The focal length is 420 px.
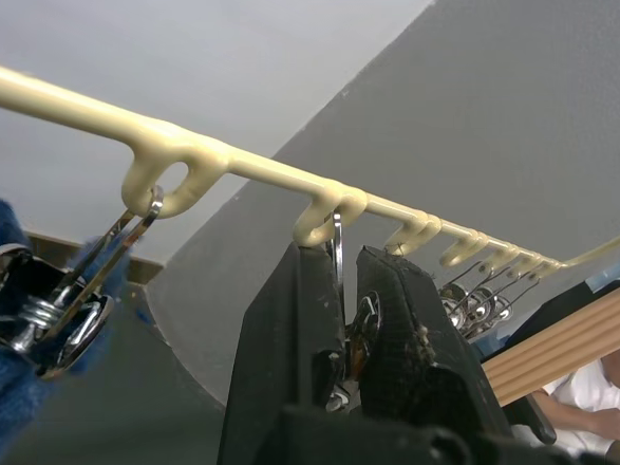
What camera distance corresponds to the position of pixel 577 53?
1.797 ft

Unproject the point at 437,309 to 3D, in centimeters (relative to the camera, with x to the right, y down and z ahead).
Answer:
(2.3, 1.4, 7.5)

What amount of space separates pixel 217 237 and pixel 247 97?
27.0cm

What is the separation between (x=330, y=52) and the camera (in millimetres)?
664

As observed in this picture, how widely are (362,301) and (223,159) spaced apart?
0.040 metres

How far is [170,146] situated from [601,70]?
2.128ft

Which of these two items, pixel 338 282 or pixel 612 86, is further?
pixel 612 86

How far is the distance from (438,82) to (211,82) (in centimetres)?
34.9

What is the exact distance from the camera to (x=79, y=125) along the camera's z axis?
63 mm

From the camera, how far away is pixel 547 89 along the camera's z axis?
22.36 inches

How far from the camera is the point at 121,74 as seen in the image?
1.876ft

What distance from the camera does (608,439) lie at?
36.72 inches

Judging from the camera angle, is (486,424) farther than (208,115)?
No

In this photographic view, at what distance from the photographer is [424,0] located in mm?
650

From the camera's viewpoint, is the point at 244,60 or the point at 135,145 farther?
the point at 244,60

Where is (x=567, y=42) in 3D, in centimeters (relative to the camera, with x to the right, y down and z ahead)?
(34.5, -25.3, 55.1)

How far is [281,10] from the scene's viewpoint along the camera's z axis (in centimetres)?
57.7
